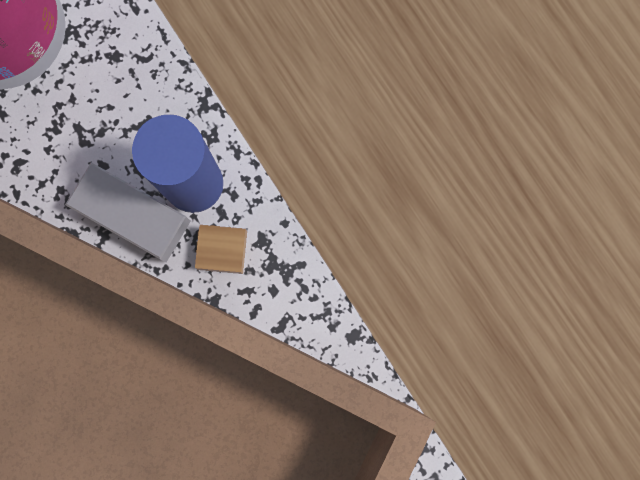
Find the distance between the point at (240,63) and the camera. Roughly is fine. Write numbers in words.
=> One thousand two hundred thirty-seven millimetres.
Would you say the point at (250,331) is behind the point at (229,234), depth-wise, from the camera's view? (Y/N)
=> N.
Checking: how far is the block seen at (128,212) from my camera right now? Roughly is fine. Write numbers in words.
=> Four hundred thirty-eight millimetres.
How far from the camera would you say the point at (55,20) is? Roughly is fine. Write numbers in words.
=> Four hundred fifty millimetres.
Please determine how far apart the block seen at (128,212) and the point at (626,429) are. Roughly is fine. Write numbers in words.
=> Nine hundred thirty-three millimetres.
